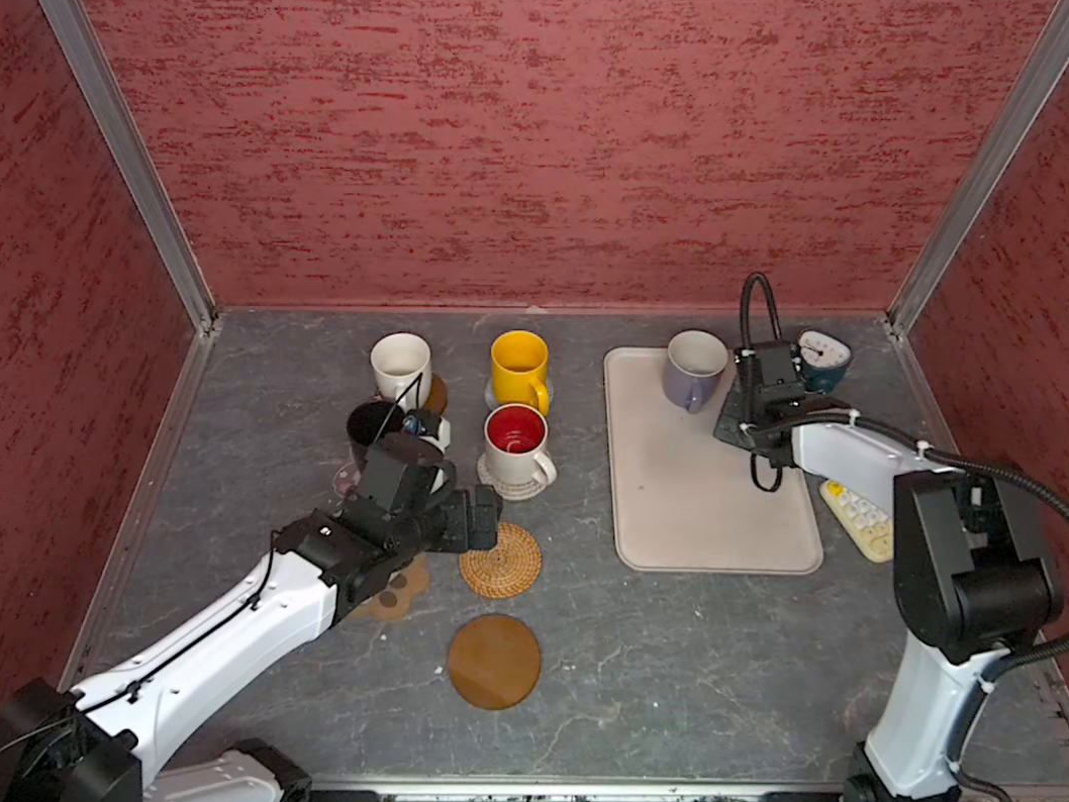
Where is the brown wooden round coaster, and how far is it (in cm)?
(495, 661), 87.4 cm
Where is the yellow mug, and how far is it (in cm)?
(519, 358), 108.2 cm
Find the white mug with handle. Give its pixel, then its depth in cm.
(401, 362), 107.0 cm
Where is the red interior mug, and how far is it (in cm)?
(515, 434), 103.7 cm
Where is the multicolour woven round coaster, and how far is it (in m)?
(530, 490), 1.019 m
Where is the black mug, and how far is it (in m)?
(369, 419), 0.978 m
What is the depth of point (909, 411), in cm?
113.3
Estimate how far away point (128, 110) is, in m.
0.989
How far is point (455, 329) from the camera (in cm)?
122.5
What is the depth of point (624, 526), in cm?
98.1
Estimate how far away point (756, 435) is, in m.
0.772
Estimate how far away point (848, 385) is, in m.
1.137
